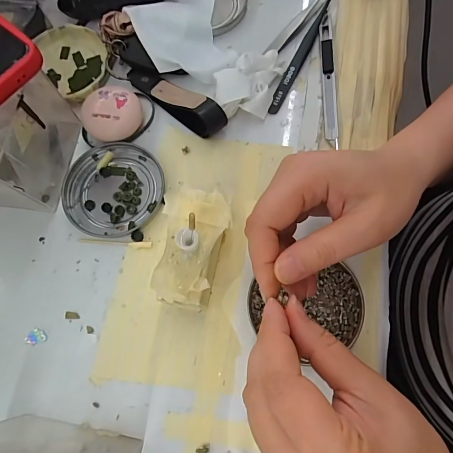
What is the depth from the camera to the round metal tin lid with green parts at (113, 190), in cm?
28.3
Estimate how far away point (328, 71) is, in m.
0.302
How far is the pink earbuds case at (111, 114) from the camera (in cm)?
29.3
